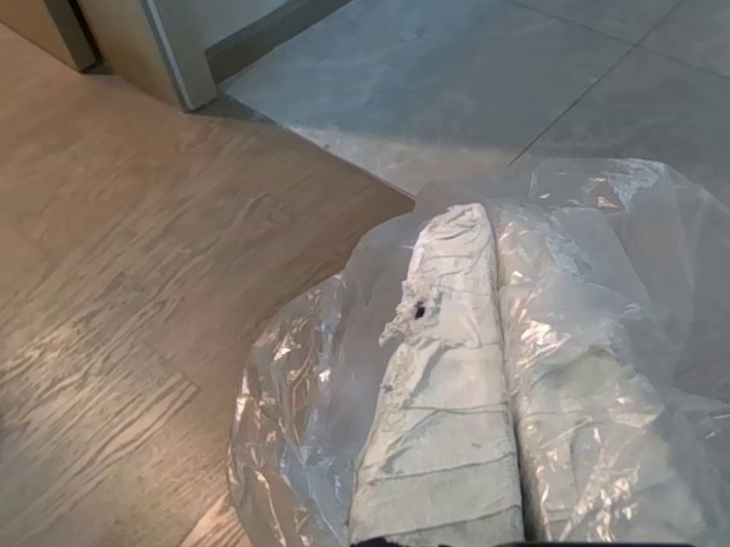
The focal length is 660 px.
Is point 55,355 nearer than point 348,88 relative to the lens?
Yes

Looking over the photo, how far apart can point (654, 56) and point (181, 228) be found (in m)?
0.949

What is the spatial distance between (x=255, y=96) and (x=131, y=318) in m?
0.522

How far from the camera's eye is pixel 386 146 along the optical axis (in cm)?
115.5

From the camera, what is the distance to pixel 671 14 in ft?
4.391

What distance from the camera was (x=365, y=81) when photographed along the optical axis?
50.48 inches

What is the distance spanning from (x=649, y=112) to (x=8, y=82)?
1252 mm

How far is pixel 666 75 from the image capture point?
1206mm

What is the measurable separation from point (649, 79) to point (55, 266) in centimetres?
108.2

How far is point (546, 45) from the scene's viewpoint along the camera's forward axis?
51.30 inches

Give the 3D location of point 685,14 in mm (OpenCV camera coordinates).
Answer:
(683, -553, 1334)

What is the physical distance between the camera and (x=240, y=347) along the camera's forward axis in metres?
0.921

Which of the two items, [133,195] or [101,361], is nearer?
[101,361]

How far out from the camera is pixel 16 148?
49.21 inches

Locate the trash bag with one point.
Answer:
(697,325)

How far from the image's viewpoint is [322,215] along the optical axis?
106.5 cm

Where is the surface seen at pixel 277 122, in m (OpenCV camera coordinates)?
(-0.158, -0.276, 1.227)
